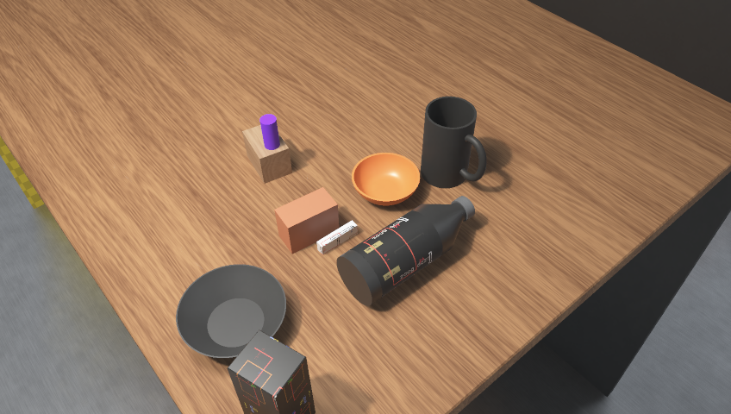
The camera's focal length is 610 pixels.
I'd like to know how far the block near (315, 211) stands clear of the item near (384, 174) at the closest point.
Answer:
4 centimeters
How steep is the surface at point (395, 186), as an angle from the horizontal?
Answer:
0 deg
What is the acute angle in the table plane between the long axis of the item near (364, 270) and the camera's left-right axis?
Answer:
39 deg
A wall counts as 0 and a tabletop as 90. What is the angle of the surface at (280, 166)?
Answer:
0 deg
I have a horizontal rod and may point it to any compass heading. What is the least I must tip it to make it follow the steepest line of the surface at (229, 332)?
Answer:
0 deg
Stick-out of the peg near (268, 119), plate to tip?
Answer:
5 centimeters
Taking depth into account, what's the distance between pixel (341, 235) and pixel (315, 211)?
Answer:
5 centimeters
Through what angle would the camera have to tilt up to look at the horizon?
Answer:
48 deg
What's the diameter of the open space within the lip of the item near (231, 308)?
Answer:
12 centimeters
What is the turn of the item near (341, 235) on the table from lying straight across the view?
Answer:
39 deg
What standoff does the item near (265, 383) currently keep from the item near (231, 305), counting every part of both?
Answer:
3 centimeters
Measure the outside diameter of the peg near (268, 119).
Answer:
2 centimeters
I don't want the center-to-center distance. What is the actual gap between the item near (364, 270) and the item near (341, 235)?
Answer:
4 centimeters
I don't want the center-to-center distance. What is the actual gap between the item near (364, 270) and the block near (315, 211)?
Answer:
6 centimeters
